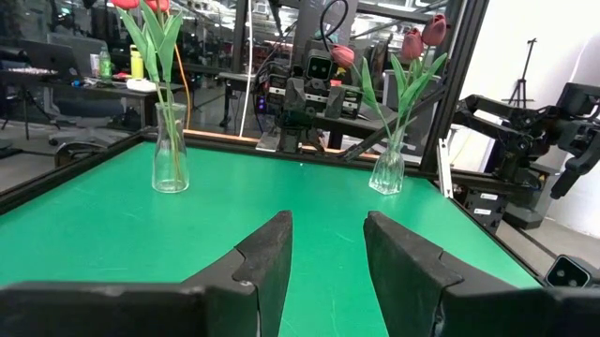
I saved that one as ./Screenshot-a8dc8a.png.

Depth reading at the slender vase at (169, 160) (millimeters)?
516 millimeters.
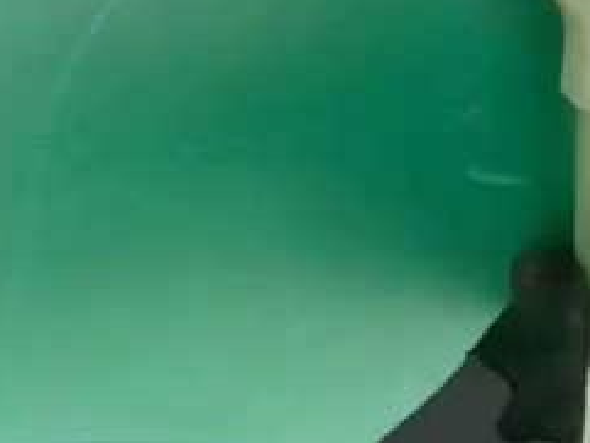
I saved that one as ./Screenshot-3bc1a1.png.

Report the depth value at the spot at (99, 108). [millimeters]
102 millimeters.
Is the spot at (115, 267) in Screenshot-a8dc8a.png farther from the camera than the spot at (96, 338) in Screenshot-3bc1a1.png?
Yes.
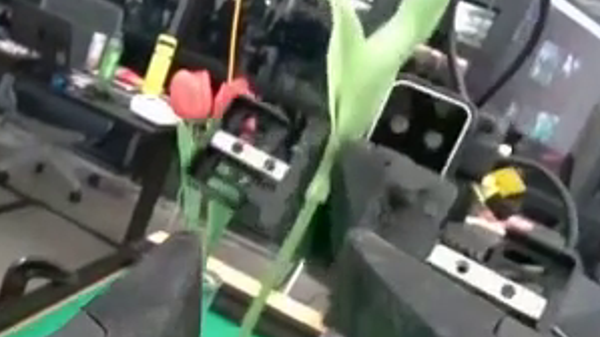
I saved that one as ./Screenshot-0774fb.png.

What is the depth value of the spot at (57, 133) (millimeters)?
3369 millimeters.
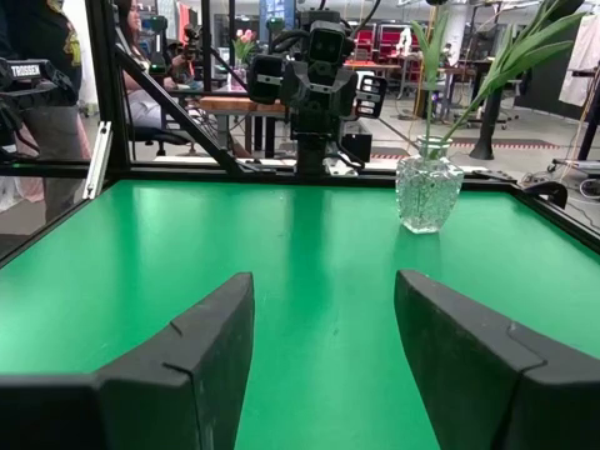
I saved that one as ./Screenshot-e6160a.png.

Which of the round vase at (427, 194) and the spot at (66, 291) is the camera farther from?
The round vase at (427, 194).
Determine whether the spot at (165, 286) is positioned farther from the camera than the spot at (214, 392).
Yes.
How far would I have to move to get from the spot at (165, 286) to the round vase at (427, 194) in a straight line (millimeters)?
364 millimeters.
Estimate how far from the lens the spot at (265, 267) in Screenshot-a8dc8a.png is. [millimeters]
65 millimeters.
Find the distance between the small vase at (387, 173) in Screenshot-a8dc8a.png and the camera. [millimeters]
661 millimeters.
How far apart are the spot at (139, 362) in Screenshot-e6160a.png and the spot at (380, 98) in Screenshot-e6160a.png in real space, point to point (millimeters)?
595 millimeters.
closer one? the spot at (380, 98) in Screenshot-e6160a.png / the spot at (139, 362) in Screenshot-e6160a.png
The spot at (139, 362) in Screenshot-e6160a.png.
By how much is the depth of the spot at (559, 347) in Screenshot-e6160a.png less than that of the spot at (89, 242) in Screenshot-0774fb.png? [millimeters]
2771 millimeters.
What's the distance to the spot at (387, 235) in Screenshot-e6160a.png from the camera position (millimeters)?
587 millimeters.
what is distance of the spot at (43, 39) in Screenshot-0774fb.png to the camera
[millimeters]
2420 millimeters.
